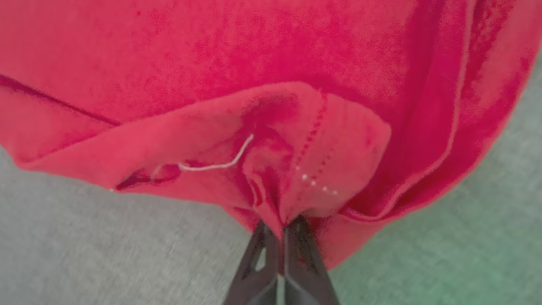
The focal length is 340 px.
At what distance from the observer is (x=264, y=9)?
0.105m

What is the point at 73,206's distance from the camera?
132mm

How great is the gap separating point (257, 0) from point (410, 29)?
1.75 inches

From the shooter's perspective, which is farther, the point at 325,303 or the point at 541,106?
the point at 541,106

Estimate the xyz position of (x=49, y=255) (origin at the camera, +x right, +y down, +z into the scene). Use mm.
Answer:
(-94, 43, 138)

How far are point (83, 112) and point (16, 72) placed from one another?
0.109 feet

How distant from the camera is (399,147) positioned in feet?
0.303

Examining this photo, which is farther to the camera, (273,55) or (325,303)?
(273,55)

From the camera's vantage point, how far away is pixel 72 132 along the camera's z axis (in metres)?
0.121

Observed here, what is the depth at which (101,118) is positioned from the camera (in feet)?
0.398

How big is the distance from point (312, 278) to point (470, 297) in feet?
0.172

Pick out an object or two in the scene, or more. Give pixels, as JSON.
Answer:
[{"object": "loose white thread", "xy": [210, 167]}]

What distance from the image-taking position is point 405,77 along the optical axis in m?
0.093

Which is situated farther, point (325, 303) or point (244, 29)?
point (244, 29)

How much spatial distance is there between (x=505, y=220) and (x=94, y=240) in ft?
0.460

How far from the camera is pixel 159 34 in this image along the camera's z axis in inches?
4.53

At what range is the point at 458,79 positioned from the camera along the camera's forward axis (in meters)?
0.084

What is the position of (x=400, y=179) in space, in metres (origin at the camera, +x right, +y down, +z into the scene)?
(0.034, 0.007, 0.089)
